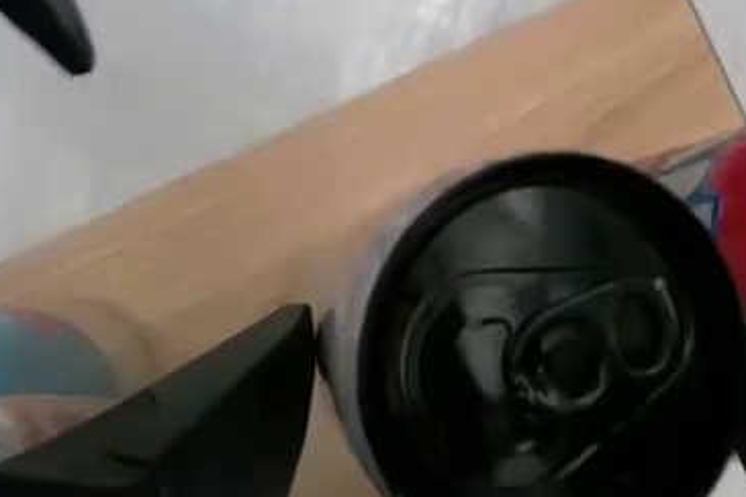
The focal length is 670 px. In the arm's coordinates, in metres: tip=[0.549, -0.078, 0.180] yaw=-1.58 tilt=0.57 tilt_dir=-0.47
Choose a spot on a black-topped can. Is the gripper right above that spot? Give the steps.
Black-topped can: at (542, 356)
Spot straight below the gripper: (512, 346)
Error right in the picture ≈ -0.004 m
Error up in the picture ≈ -0.001 m
Picture right, in the arm's axes = (cos(yaw), sin(yaw)) = (cos(-1.58), sin(-1.58)) = (-0.009, -1.000)
Picture up, in the arm's axes = (-sin(yaw), cos(yaw)) = (1.000, -0.009)
Move = error right × picture right + error up × picture up = -0.004 × (-0.009, -1.000) + (-0.001) × (1.000, -0.009) = (-0.001, 0.004) m
Target = tip + move = (0.549, -0.078) + (-0.001, 0.004) = (0.548, -0.074) m
Distance to move = √((-0.001)² + 0.004²) = 0.004 m
Lined up (within 0.02 m)? 0.004 < 0.02, so yes
